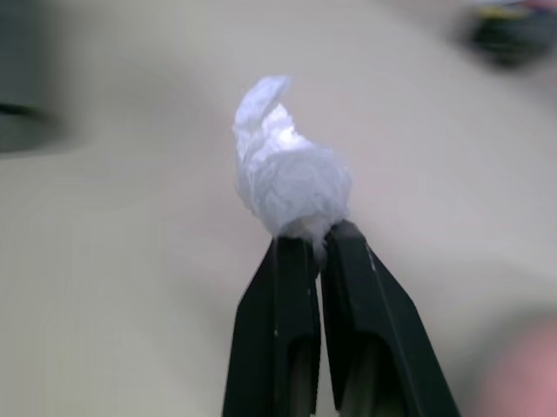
From this vantage point, how far off is the spot at pixel (419, 344)?
A) 0.032 m B) 0.061 m
B
i need the depth for the spot at pixel (297, 221)
A) 0.077 m B) 0.125 m C) 0.329 m D) 0.203 m
A
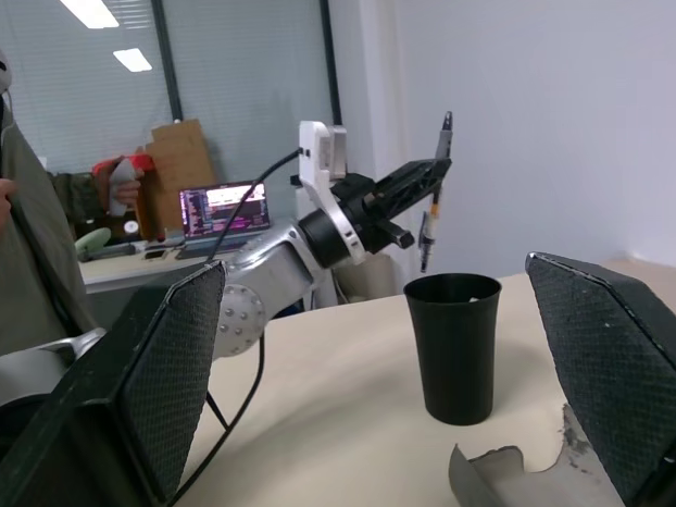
From this vantage point, how far off is the spot at pixel (626, 424)?
A) 0.069 m B) 0.037 m
A
i need the depth for the spot at pixel (432, 194)
A) 0.172 m B) 0.386 m C) 0.258 m
B
